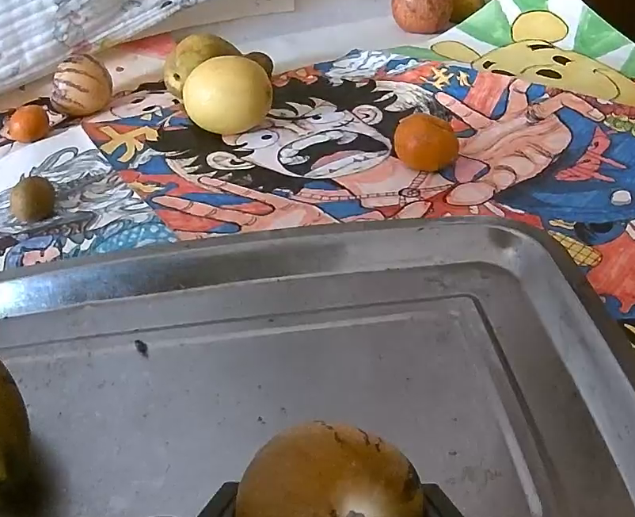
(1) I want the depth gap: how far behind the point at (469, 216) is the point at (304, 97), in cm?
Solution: 17.6
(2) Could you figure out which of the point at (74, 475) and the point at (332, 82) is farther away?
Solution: point at (332, 82)
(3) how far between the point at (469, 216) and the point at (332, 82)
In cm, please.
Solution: 24.6
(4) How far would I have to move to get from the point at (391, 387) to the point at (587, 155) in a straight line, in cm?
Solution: 20.1
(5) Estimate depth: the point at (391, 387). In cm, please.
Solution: 20.9
